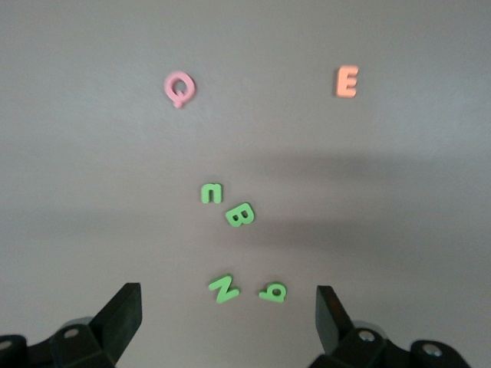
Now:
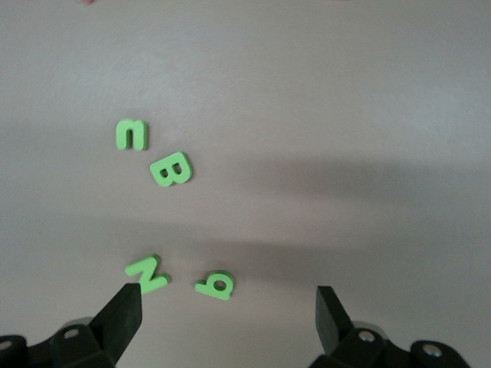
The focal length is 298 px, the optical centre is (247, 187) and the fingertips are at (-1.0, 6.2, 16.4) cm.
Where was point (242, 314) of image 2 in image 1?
[293, 312]
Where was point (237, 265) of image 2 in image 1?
[287, 276]
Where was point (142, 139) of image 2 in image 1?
[219, 196]
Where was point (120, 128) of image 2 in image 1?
[204, 189]
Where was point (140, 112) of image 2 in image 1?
[217, 177]
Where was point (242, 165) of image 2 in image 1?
[289, 206]
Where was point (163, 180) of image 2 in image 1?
[235, 222]
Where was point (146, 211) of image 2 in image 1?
[222, 244]
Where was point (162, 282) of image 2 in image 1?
[235, 293]
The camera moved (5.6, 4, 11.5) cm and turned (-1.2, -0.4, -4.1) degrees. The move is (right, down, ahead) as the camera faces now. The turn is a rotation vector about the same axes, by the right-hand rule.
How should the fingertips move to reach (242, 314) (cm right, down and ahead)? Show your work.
In image 1: (293, 312)
Lens distortion: small
Corrected for the turn = (293, 312) rotated by (1.2, 0.4, 4.1) degrees = (286, 308)
Shift in x = 286 - 242 = 44 px
Pixels from centre = 286 - 247 = 39 px
Depth = (focal length * move right - pixels from centre * move ahead) / shift = (298 * 5.6 - 39 * 11.5) / 44 = (1668.8 - 448.5) / 44 = 1220.3 / 44 = 27.7 cm
Right of the camera = (x - centre x) * depth / focal length = (242 - 247) * 27.7 / 298 = -0.5 cm
Down from the camera = (y - centre y) * depth / focal length = (314 - 187) * 27.7 / 298 = 11.8 cm
Offset = (right, down, depth) - fingertips = (-0.5, 11.8, 27.7) - (-1.0, 6.2, 16.4) = (0.5, 5.6, 11.3) cm
Between the fingers? no
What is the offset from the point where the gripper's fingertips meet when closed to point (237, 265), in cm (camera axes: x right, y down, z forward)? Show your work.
In image 1: (287, 276)
Lens distortion: small
Corrected for the turn = (287, 276) rotated by (1.2, 0.4, 4.1) degrees = (283, 272)
Shift in x = 283 - 237 = 46 px
Pixels from centre = 283 - 247 = 36 px
Depth = (focal length * move right - pixels from centre * move ahead) / shift = (298 * 5.6 - 36 * 11.5) / 46 = (1668.8 - 414) / 46 = 1254.8 / 46 = 27.3 cm
Right of the camera = (x - centre x) * depth / focal length = (237 - 247) * 27.3 / 298 = -0.9 cm
Down from the camera = (y - centre y) * depth / focal length = (265 - 187) * 27.3 / 298 = 7.1 cm
Offset = (right, down, depth) - fingertips = (-0.9, 7.1, 27.3) - (-1.0, 6.2, 16.4) = (0.1, 0.9, 10.9) cm
Between the fingers? no
